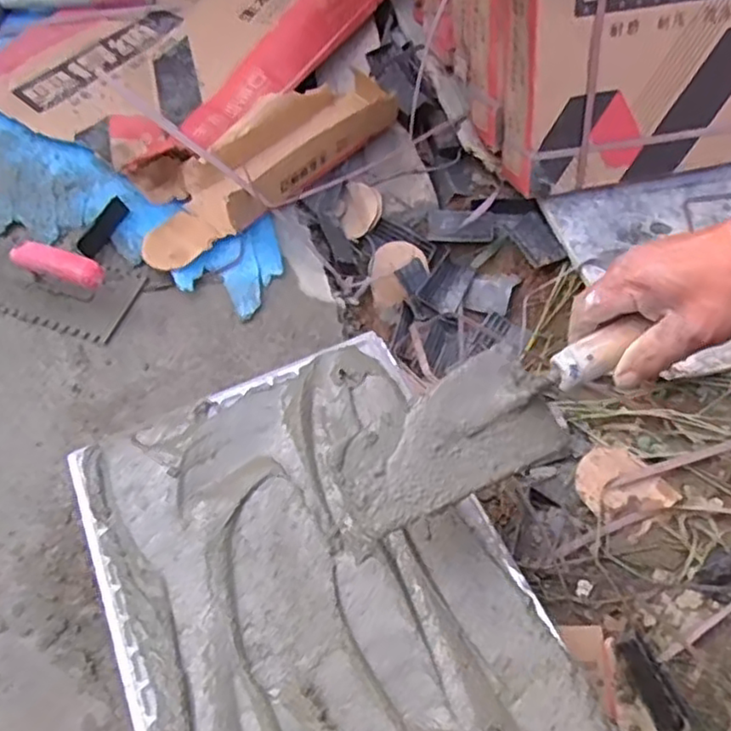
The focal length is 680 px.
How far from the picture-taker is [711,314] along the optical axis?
15.83 inches

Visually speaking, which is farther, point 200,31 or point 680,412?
point 200,31

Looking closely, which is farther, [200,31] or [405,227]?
[200,31]

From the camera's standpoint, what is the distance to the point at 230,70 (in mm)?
998

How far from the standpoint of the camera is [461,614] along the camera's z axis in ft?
1.67

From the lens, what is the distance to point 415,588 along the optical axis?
52.0 cm

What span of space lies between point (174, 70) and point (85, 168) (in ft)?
0.72

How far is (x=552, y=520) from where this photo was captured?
753 mm

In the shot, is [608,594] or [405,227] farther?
[405,227]

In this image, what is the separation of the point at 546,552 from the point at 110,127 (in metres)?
0.82

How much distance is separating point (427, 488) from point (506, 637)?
0.421 ft

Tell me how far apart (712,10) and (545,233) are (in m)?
0.30

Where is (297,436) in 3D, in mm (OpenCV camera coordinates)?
(-58, 61, 586)

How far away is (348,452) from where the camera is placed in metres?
0.48

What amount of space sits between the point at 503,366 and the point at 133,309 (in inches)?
20.40

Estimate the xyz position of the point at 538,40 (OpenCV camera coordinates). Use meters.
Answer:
(0.191, -0.358, 0.749)

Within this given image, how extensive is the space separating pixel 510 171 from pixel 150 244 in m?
0.47

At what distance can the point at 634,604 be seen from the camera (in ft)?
2.25

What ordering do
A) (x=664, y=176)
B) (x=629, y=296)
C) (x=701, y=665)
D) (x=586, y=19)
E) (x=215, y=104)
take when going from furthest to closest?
(x=215, y=104) → (x=664, y=176) → (x=586, y=19) → (x=701, y=665) → (x=629, y=296)

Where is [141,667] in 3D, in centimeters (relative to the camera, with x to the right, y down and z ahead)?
(-16.5, 22.3, 50.0)

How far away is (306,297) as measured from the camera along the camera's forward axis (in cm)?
85.3

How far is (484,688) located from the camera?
0.48m

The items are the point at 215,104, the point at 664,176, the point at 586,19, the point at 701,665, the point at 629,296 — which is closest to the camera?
the point at 629,296
